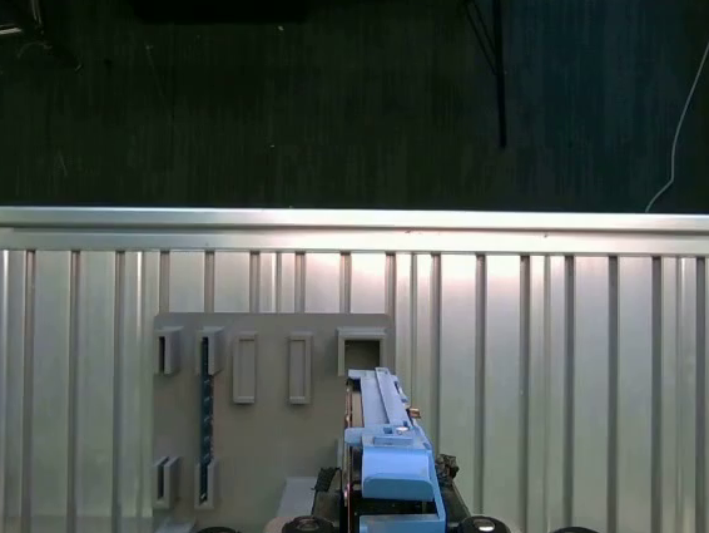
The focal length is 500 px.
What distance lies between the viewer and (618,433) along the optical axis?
16.95 inches

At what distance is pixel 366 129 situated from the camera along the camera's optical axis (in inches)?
49.46

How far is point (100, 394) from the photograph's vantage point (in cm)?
42.6

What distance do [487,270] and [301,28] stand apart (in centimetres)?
106.2

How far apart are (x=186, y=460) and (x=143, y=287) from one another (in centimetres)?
15.3

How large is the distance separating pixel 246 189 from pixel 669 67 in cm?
114.7

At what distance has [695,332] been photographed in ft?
1.43

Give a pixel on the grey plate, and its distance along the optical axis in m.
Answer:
[272,350], 0.420 m

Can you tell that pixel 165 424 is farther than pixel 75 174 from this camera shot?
No

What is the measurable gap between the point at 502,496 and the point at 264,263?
0.956 feet

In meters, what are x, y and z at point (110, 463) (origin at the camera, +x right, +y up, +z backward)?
(-0.213, -0.172, -0.424)

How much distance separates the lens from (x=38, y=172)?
4.075 feet

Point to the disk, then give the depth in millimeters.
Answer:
[385,439], 141 millimeters

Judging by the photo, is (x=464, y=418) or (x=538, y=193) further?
(x=538, y=193)

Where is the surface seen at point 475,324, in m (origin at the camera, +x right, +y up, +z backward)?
(0.106, -0.051, -0.435)

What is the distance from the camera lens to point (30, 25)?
3.695 ft

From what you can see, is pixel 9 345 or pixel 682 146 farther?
pixel 682 146

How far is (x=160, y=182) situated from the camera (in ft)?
4.08

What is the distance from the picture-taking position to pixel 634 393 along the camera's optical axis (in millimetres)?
433
